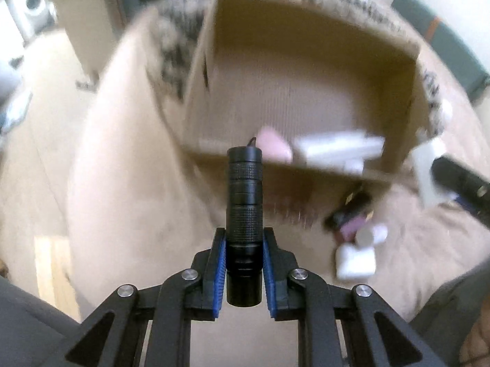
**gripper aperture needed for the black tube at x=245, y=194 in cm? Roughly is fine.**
2

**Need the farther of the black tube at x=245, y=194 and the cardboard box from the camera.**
cardboard box

